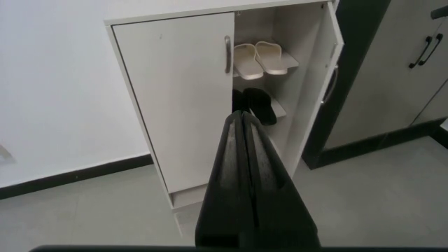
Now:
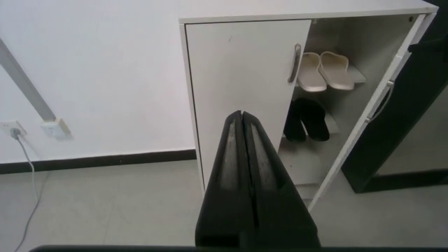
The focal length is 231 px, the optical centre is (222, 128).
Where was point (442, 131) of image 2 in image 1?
[369, 102]
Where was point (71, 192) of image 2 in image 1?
[21, 219]
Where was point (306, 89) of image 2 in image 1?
[245, 77]
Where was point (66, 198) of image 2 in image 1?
[17, 227]
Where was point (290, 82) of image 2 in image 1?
[227, 72]
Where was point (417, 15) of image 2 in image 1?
[326, 2]
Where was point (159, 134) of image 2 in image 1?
[113, 143]
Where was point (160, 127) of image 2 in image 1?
[113, 135]
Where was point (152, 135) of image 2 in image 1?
[106, 144]
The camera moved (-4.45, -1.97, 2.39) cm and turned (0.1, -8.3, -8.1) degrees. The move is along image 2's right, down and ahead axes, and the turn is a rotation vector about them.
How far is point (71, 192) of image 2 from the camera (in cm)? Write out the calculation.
In image 1: (21, 219)
Lens distortion: small
With the camera's turn undone = (21, 219) rotated by (-0.1, 8.3, 8.1) degrees = (64, 186)
Shift in x = 64 - 71 = -7 px, too small to triangulate
Estimated depth ≈ 102.8 cm
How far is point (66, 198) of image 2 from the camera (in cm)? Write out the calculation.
In image 1: (17, 227)
Lens distortion: small
With the camera's turn undone = (17, 227) rotated by (-0.1, 8.3, 8.1) degrees = (60, 192)
Shift in x = 60 - 66 = -6 px, too small to triangulate
Estimated depth ≈ 100.9 cm
